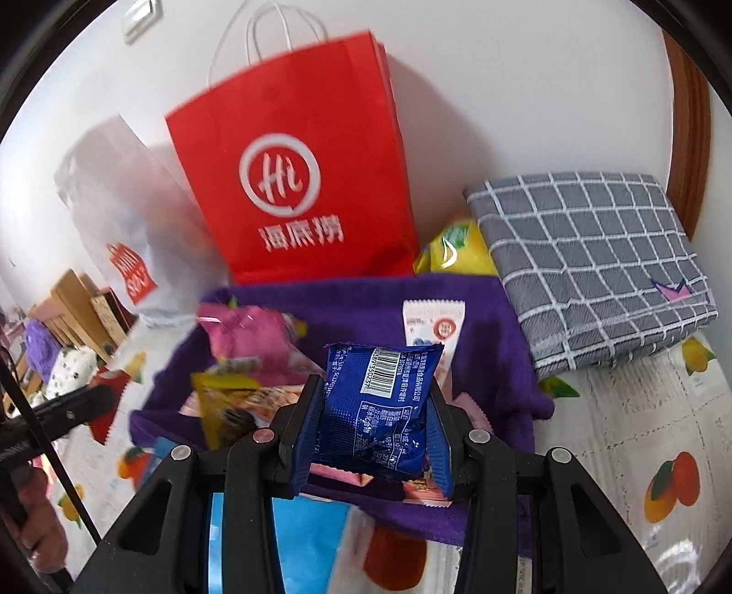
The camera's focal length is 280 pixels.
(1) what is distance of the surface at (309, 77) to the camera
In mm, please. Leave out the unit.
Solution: 168
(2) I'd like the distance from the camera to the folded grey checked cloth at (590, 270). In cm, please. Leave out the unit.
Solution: 22
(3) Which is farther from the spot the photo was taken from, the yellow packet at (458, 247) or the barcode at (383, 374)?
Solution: yellow packet
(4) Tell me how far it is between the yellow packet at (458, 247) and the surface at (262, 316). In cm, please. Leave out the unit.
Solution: 20
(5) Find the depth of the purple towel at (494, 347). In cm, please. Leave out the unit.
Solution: 20
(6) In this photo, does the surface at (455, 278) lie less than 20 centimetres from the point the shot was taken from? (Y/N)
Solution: N.
